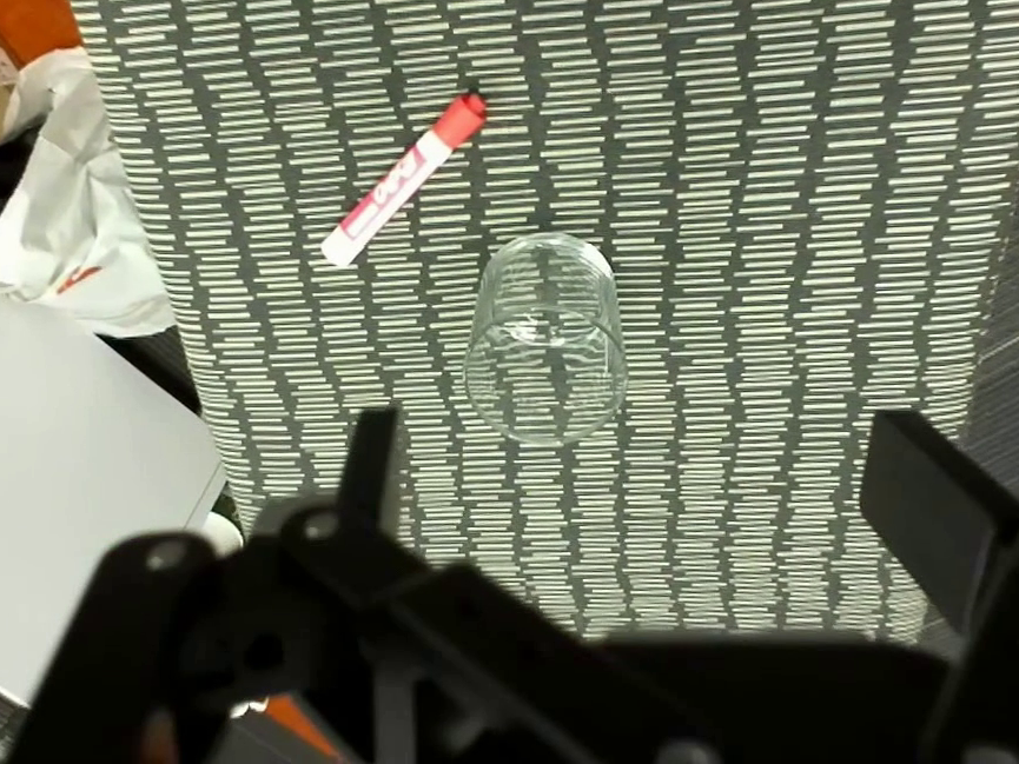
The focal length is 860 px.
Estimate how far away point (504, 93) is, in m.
0.442
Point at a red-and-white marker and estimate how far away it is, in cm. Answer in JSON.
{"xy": [404, 180], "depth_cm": 45.1}
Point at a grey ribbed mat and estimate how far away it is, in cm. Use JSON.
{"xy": [767, 152], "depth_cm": 44.6}
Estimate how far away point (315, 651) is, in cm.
11.6
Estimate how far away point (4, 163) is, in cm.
92.3
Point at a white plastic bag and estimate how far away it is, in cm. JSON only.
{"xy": [59, 212], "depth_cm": 86.9}
